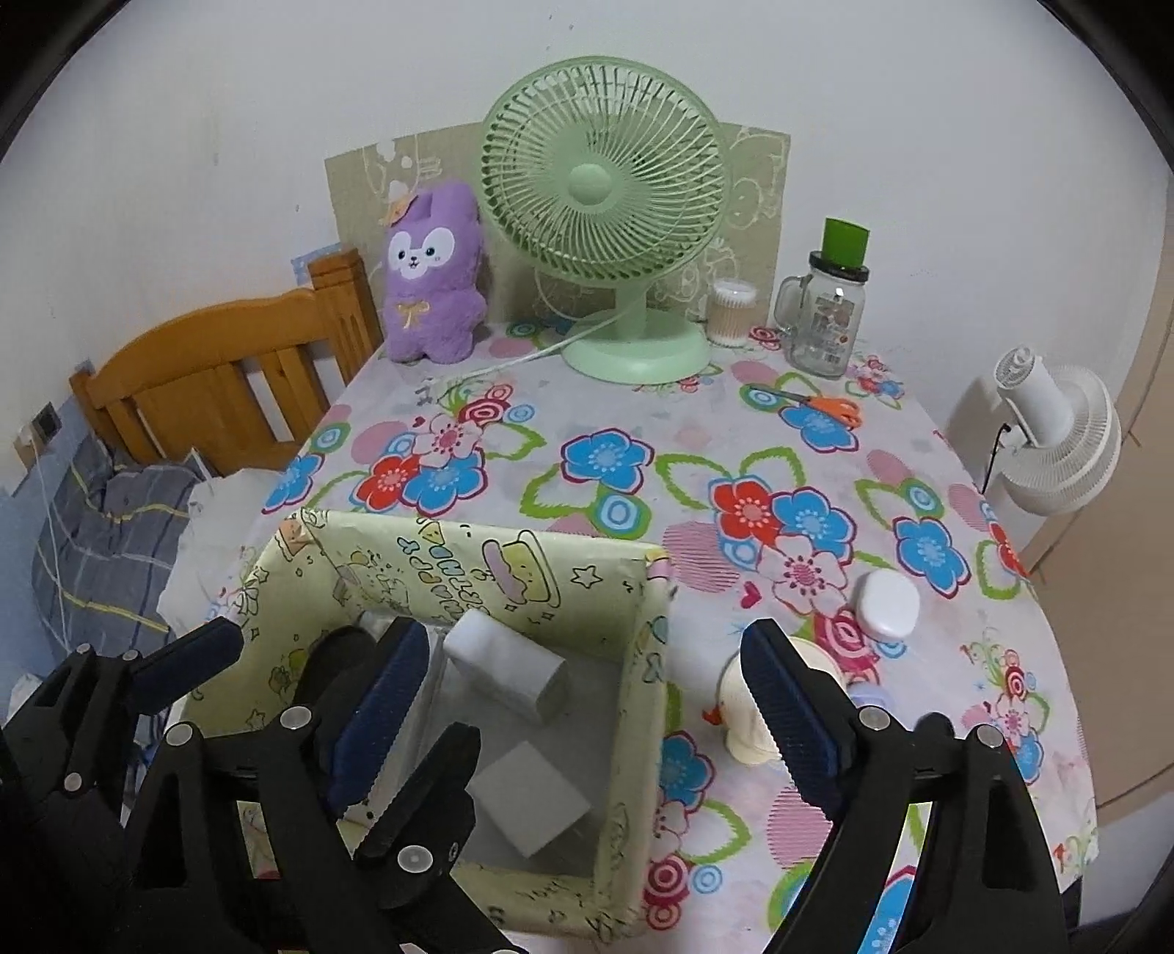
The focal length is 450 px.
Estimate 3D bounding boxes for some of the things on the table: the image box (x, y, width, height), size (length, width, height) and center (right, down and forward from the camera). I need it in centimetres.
1. cream round object: [856, 569, 64, 73]; [5.1, 4.9, 1.9]; [20.2, 8.6, 24.6] cm

